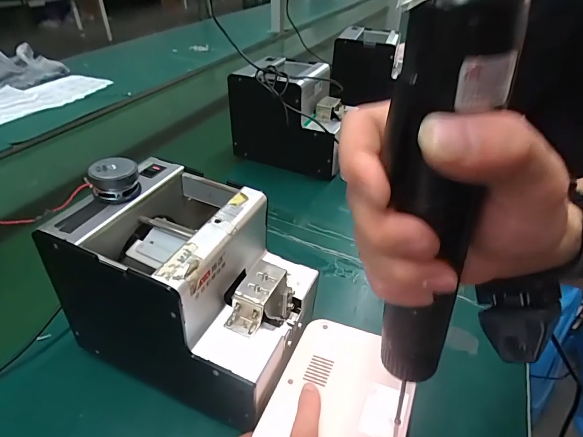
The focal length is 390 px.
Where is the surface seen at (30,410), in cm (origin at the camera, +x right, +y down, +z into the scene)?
(-21.2, 15.7, 32.1)

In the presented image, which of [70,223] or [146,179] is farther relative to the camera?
[146,179]

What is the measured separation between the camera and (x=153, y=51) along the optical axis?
1.21 metres

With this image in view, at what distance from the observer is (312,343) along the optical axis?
331mm

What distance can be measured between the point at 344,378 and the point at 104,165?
24.8 cm

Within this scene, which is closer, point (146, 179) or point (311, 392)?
point (311, 392)

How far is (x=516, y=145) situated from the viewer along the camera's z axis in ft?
0.41

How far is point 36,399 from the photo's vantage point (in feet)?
1.07

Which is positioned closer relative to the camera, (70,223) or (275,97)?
(70,223)

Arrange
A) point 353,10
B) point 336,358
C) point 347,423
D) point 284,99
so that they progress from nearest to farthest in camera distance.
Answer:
point 347,423 < point 336,358 < point 284,99 < point 353,10

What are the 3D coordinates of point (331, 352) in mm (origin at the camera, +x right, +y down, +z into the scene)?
(33, 110, 323)

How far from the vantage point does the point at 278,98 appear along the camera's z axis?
57.1 cm

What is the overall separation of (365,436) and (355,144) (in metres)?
0.21

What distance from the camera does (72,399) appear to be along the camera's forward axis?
0.33 meters

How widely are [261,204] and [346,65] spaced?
0.61 m

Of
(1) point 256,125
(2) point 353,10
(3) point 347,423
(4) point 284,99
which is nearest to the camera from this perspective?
(3) point 347,423

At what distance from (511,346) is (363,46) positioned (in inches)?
28.12

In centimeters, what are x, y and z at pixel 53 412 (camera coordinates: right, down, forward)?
(-19.5, 15.9, 32.2)

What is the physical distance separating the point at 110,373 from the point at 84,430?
0.153 feet

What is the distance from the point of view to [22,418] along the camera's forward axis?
0.32m

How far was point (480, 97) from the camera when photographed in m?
0.13

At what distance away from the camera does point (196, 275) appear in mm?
261

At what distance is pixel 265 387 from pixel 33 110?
33.91 inches
